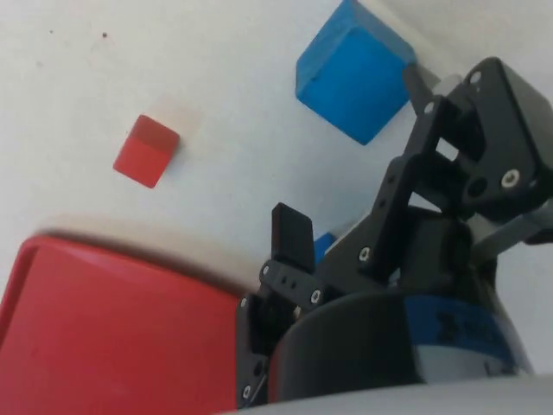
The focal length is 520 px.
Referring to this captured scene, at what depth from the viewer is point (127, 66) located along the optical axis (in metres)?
0.322

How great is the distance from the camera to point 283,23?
0.997ft

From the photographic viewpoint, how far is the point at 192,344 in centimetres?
48.0

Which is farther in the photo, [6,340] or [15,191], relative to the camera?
[6,340]

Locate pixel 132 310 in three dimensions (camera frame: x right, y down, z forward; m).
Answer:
(-0.126, 0.081, 0.455)

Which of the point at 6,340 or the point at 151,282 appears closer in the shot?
the point at 151,282

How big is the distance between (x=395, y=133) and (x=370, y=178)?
0.038 m

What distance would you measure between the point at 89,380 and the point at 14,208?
0.209 metres

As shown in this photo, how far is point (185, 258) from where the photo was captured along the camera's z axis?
1.372 ft

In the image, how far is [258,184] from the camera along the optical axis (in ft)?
1.223

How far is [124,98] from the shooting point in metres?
0.335

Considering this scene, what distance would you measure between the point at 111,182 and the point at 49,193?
0.047 meters

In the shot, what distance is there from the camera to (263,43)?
1.021 feet

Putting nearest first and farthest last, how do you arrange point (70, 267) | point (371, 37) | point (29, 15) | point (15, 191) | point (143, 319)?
point (371, 37) → point (29, 15) → point (15, 191) → point (70, 267) → point (143, 319)

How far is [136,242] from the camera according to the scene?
409 mm

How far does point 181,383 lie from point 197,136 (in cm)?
27.7

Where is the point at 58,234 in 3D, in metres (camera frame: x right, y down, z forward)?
(-0.169, 0.014, 0.406)

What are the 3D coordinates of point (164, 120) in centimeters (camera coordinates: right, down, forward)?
(-7.4, -6.3, 34.4)

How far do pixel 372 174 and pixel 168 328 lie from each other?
231 mm

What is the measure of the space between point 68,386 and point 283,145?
1.142ft

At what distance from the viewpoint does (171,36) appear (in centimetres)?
31.1

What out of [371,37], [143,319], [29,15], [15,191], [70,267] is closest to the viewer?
[371,37]

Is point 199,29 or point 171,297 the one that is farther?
point 171,297
